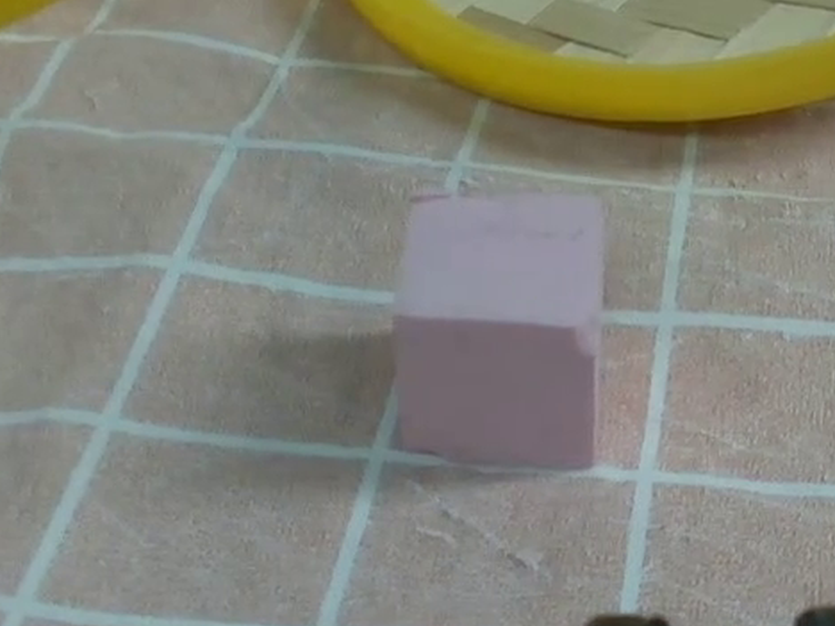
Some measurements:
Hey, how wide's the pink cube?
Answer:
3 centimetres
how long is the pink cube
(A) 8 centimetres
(B) 13 centimetres
(C) 5 centimetres
Answer:
C
How far from the camera would you say the pink cube is?
(A) 15 centimetres
(B) 27 centimetres
(C) 8 centimetres
(D) 51 centimetres
Answer:
B
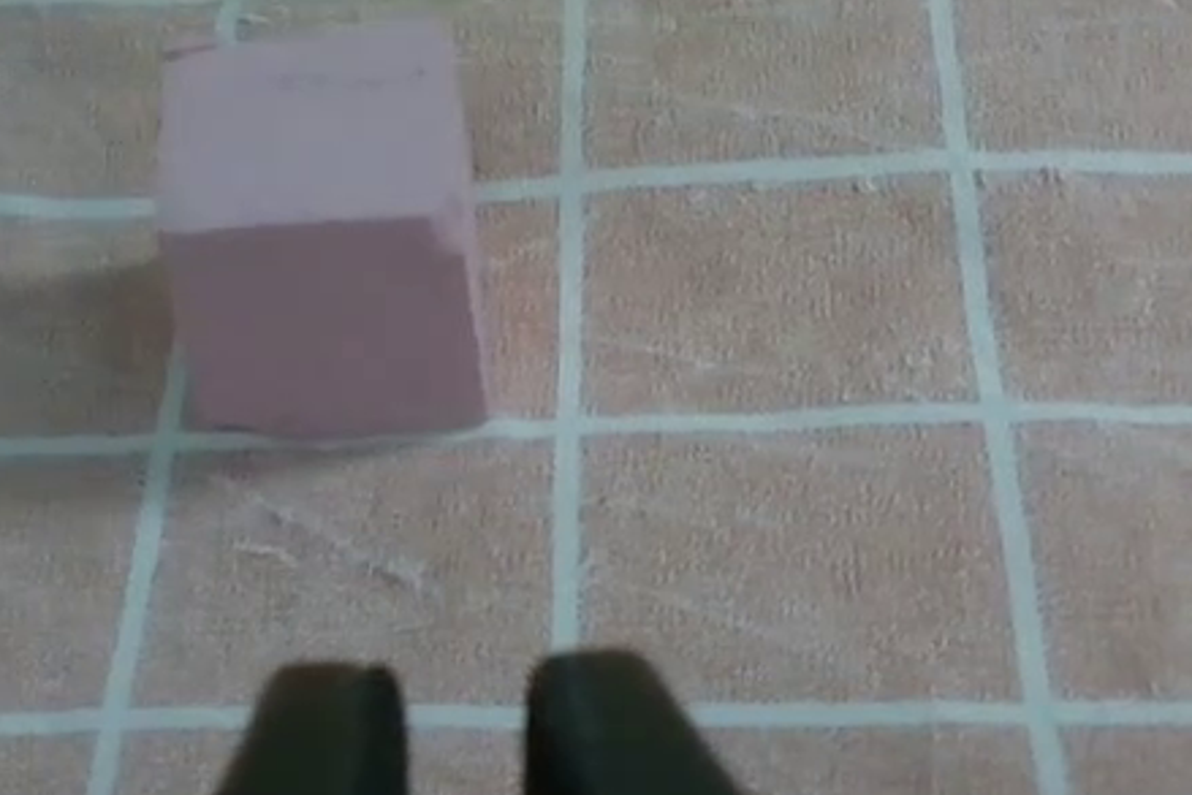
How far from the camera would you say the pink cube is?
(A) 14 centimetres
(B) 7 centimetres
(C) 4 centimetres
(D) 26 centimetres
Answer:
D
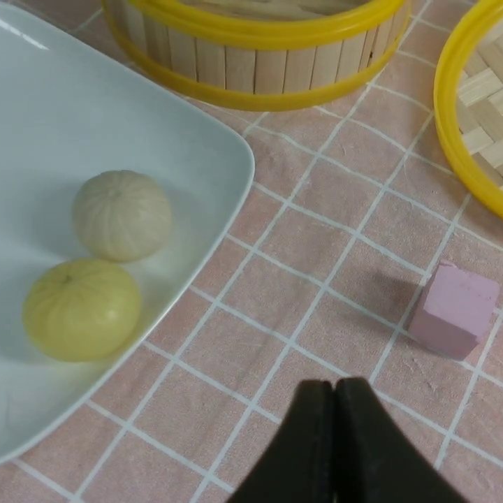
How far from the camera would you say the pink cube is?
(A) 33 centimetres
(B) 53 centimetres
Answer:
A
